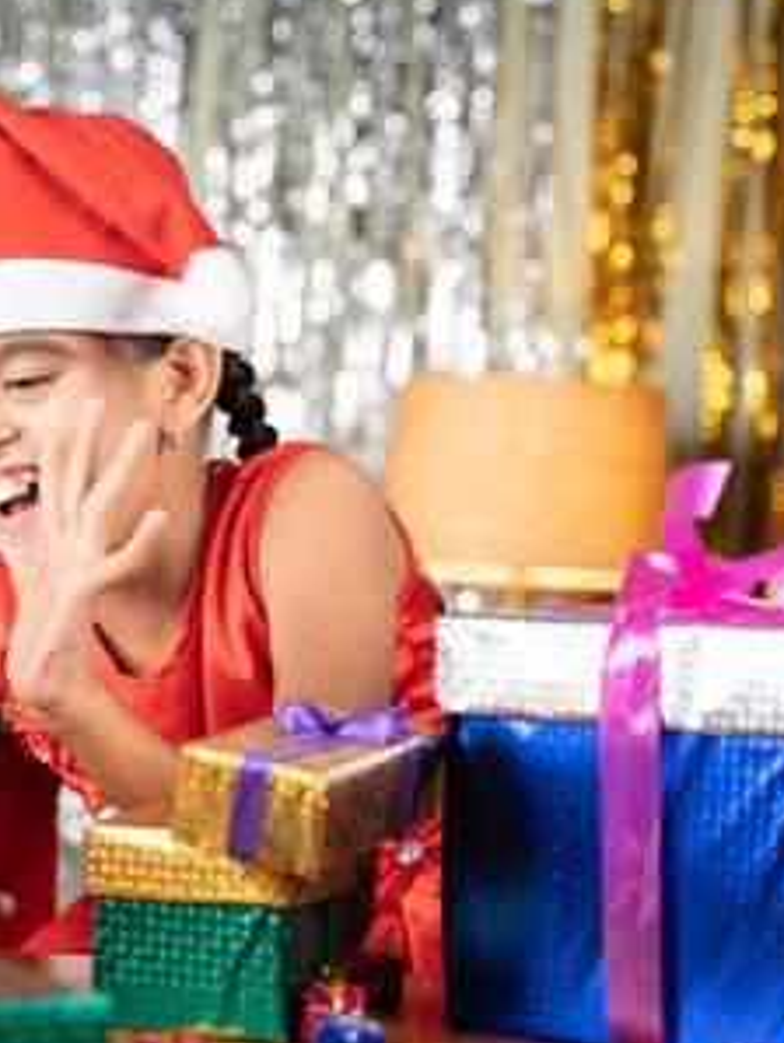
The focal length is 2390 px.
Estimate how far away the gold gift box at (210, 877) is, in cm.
107.5
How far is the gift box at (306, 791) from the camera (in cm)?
103.1
